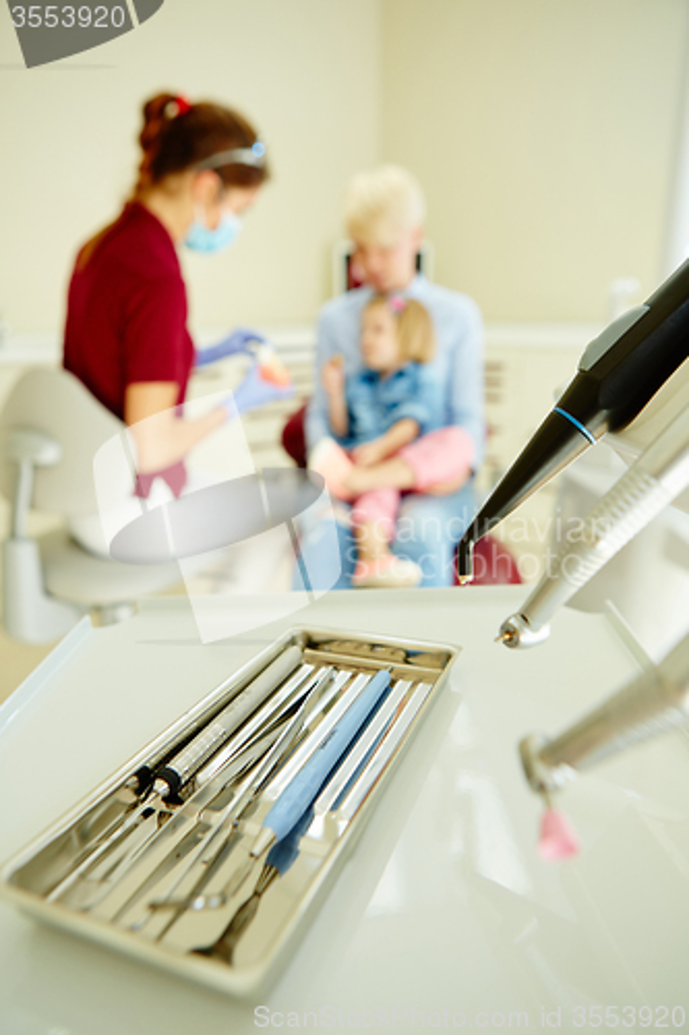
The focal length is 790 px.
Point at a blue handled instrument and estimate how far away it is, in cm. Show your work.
Location: (305, 785)
Edge pixels: (212, 907), (387, 673)
Span in pixels = √((387 − 212)² + (907 − 673)²) = 292 px
Real span ≈ 10.2 cm
Distance from the camera = focal length × real span ÷ span in pixels = 790 × 10.2 ÷ 292 = 27.6 cm
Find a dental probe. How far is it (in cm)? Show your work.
Location: (222, 826)
Edge pixels: (139, 930), (338, 673)
Span in pixels = √((338 − 139)² + (930 − 673)²) = 325 px
Real span ≈ 10.9 cm
Distance from the camera = focal length × real span ÷ span in pixels = 790 × 10.9 ÷ 325 = 26.5 cm
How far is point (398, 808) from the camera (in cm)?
27.9
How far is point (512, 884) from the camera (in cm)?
24.9
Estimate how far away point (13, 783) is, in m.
0.301
